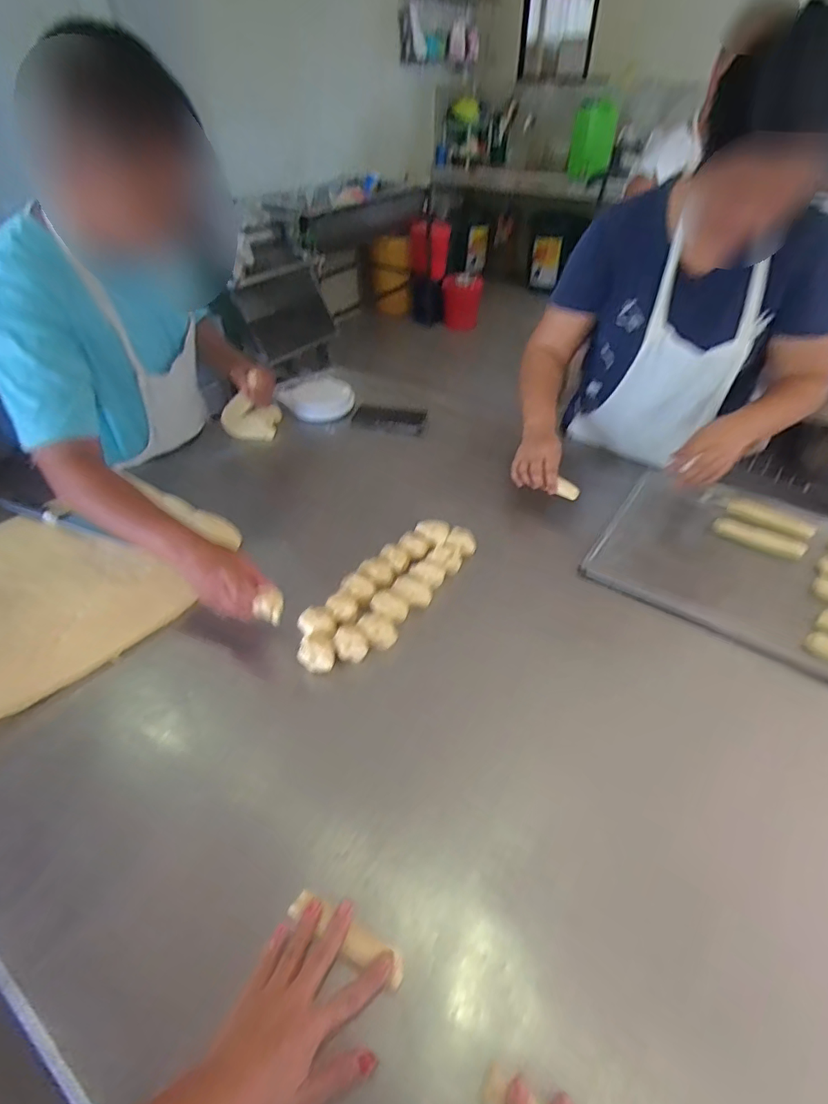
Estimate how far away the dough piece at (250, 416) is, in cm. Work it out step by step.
Edges: (222, 410), (277, 429)
True size: about 12.6 cm
Size in pixels = sqrt((277 - 222)^2 + (429 - 410)^2) = 58 px
Focal length: about 520 px
Distance = focal length * true size / size in pixels = 520 * 12.6 / 58 = 113.0 cm
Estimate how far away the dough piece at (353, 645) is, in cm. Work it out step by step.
Edges: (351, 625), (351, 663)
True size: about 5.2 cm
Size in pixels = 663 - 625 = 38 px
Distance = focal length * true size / size in pixels = 520 * 5.2 / 38 = 71.2 cm
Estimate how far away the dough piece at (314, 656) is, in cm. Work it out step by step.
Edges: (318, 634), (318, 674)
True size: about 5.5 cm
Size in pixels = 674 - 634 = 40 px
Distance = focal length * true size / size in pixels = 520 * 5.5 / 40 = 71.5 cm
